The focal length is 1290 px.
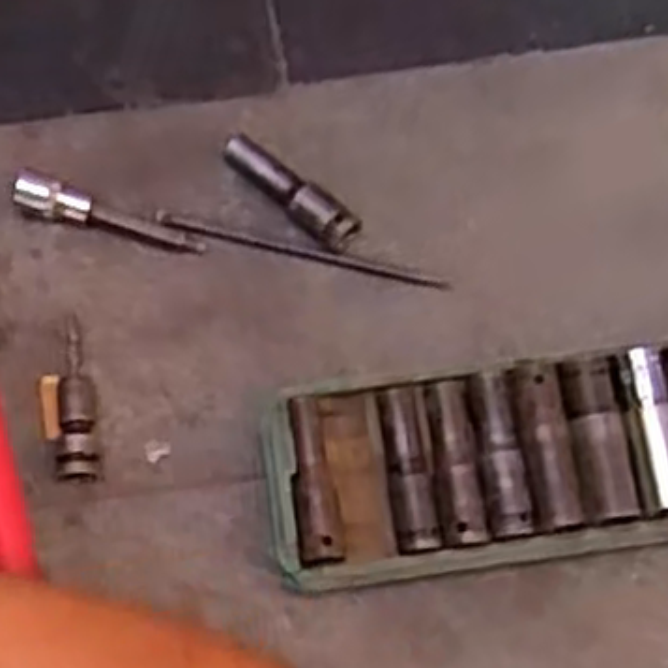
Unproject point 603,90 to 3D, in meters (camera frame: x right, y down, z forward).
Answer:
(0.142, -0.128, 0.700)

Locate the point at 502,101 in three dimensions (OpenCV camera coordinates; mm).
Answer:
(89, -123, 697)

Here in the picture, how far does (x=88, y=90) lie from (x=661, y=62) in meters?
0.305

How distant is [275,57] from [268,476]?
22.9cm

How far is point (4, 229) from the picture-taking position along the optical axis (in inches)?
25.61

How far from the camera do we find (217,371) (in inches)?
25.38

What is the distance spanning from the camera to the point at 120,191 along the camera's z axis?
2.205 feet

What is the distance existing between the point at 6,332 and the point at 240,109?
17.1 centimetres

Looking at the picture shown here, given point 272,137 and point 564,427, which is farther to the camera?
point 272,137

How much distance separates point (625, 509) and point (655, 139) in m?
0.203

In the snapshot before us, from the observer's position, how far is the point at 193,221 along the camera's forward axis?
2.201 ft

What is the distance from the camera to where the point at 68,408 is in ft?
2.023

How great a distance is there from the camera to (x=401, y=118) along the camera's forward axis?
69.1 centimetres

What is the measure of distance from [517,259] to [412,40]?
0.137 metres

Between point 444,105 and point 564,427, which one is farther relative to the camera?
point 444,105

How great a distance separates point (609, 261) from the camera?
0.670 metres

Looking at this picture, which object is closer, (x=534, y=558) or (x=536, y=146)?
(x=534, y=558)

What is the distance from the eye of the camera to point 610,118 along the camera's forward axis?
0.693 meters

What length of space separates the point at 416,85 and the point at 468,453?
0.208 meters

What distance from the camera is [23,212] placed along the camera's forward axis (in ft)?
2.137

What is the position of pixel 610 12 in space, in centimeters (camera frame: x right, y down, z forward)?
(14.9, -17.4, 71.7)
